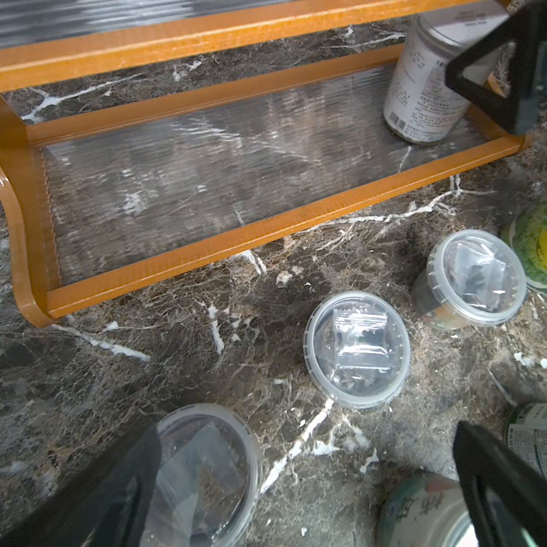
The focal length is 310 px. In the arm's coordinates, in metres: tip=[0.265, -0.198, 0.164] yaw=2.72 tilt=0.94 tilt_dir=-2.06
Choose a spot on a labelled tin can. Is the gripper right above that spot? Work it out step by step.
Labelled tin can: at (423, 517)
Where the gripper would land: (289, 433)
Error right in the picture ≈ 0.074 m
Error up in the picture ≈ -0.039 m
Picture right, in the arm's axes = (cos(yaw), sin(yaw)) = (cos(2.72), sin(2.72)) = (-0.912, 0.409)
Picture up, in the arm's axes = (-sin(yaw), cos(yaw)) = (-0.409, -0.912)
Move = error right × picture right + error up × picture up = 0.074 × (-0.912, 0.409) + (-0.039) × (-0.409, -0.912) = (-0.052, 0.066) m
New position = tip + move = (0.265, -0.198) + (-0.052, 0.066) = (0.213, -0.132) m
Distance to move = √((-0.052)² + 0.066²) = 0.084 m
Lined up (within 0.02 m)? 0.084 ≥ 0.02, so no
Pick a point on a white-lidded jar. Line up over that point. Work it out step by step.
White-lidded jar: at (468, 289)
Where the gripper would land: (289, 433)
Error right in the picture ≈ 0.127 m
Error up in the picture ≈ 0.088 m
Picture right, in the arm's axes = (cos(yaw), sin(yaw)) = (cos(2.72), sin(2.72)) = (-0.912, 0.409)
Picture up, in the arm's axes = (-sin(yaw), cos(yaw)) = (-0.409, -0.912)
Move = error right × picture right + error up × picture up = 0.127 × (-0.912, 0.409) + 0.088 × (-0.409, -0.912) = (-0.152, -0.028) m
New position = tip + move = (0.265, -0.198) + (-0.152, -0.028) = (0.113, -0.226) m
Distance to move = √((-0.152)² + (-0.028)²) = 0.155 m
Lined up already (within 0.02 m)? 0.155 ≥ 0.02, so no
